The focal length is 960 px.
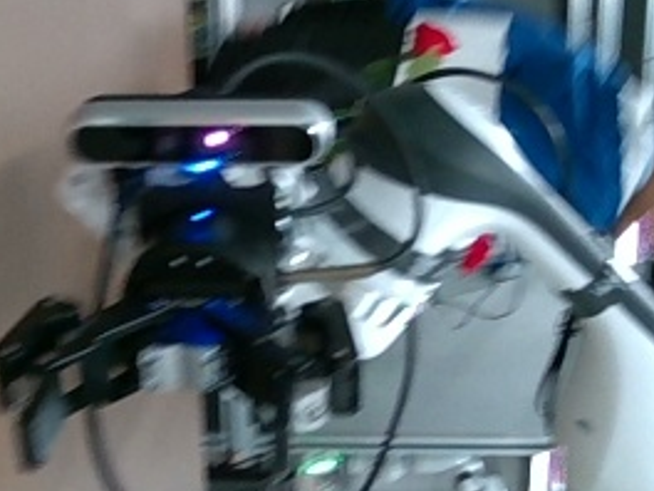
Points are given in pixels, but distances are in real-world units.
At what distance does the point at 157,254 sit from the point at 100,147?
0.06 m

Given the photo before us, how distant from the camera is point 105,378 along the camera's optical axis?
0.49m

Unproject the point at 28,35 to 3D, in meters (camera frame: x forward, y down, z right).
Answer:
(0.742, -0.163, -0.234)

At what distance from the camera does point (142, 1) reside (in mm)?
1118

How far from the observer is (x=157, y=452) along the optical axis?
1185mm

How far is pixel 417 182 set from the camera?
0.66 meters

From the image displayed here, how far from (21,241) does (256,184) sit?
0.29 metres

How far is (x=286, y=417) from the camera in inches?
19.52

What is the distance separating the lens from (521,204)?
685 mm

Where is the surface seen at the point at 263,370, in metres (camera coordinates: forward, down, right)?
(0.497, 0.065, -0.033)

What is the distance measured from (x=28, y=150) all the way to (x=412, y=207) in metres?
0.30

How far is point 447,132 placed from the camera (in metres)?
0.68

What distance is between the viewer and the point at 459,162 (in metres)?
0.67

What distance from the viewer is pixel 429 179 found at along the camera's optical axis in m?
0.67

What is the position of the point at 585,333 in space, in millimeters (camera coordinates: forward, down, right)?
(705, 64, 187)
